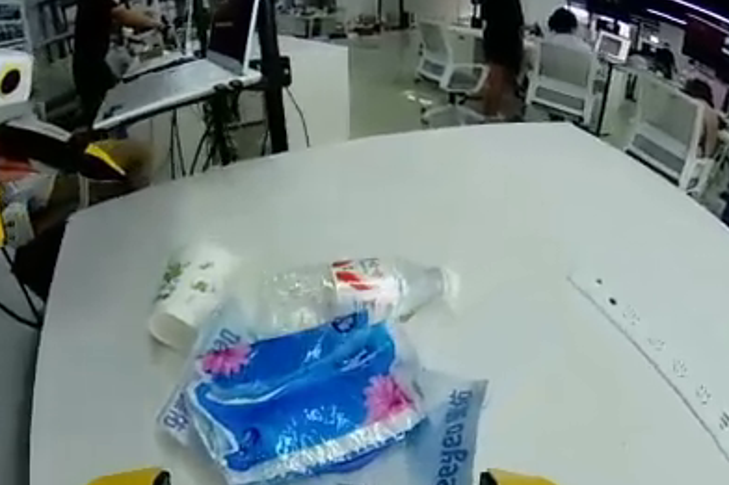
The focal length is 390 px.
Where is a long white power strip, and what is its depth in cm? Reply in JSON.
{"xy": [616, 303], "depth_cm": 34.6}
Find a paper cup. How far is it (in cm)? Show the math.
Position in the image: (198, 270)
Edges: (163, 343), (213, 243)
Size in pixels = √((213 − 163)² + (343 − 243)²) = 112 px
Physical size ≈ 9.9 cm
Depth = focal length × physical size / size in pixels = 390 × 9.9 / 112 = 34.5 cm
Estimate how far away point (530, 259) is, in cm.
40.9
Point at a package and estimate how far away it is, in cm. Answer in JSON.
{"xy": [421, 480], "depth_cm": 20.3}
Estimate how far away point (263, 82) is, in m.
0.55
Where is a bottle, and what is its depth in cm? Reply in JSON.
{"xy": [302, 298], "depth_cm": 31.2}
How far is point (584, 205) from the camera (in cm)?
50.3
